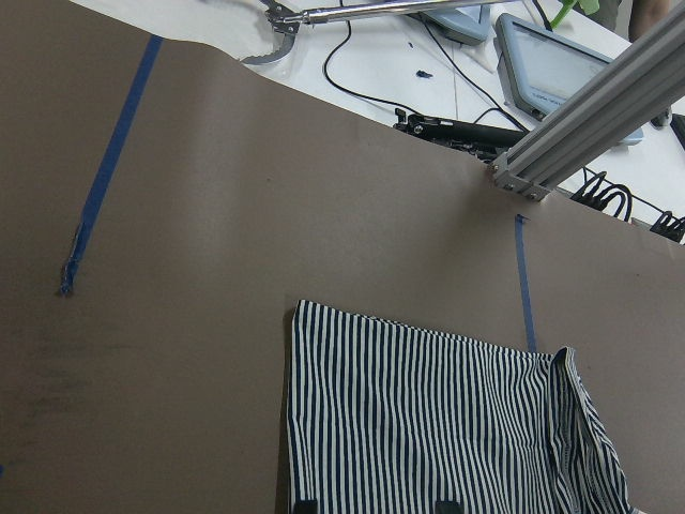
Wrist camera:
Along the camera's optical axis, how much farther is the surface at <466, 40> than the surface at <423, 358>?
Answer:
16.5 inches
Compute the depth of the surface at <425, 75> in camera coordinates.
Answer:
30.4 inches
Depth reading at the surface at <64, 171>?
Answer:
14.0 inches
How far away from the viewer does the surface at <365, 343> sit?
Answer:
15.8 inches
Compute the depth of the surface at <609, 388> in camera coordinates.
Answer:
19.6 inches
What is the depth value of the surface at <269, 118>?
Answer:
18.0 inches
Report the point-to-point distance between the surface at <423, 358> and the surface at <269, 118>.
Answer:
10.1 inches
